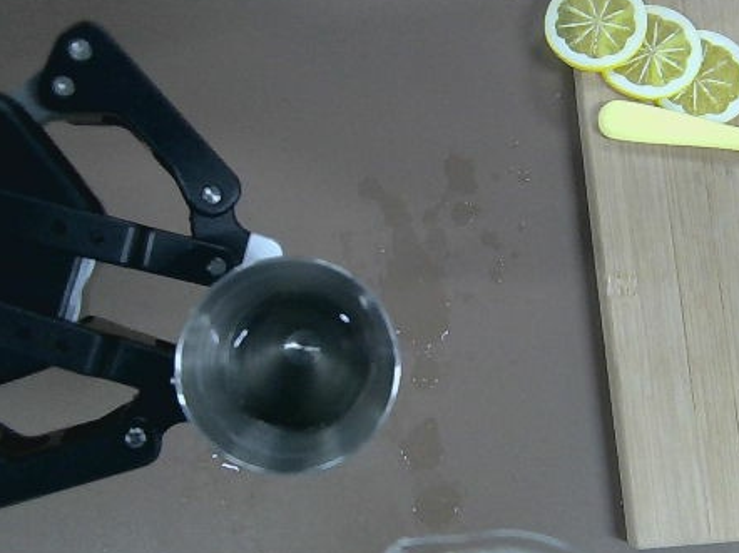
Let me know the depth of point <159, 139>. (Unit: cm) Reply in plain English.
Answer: It's 21 centimeters away.
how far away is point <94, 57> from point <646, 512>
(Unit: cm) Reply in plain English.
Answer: Around 35 centimeters.
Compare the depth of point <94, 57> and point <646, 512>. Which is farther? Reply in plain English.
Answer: The farther one is point <646, 512>.
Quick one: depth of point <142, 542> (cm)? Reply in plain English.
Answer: Estimated at 44 centimeters.
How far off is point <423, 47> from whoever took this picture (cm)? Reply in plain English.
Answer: Estimated at 48 centimeters.
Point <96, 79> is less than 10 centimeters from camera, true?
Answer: no
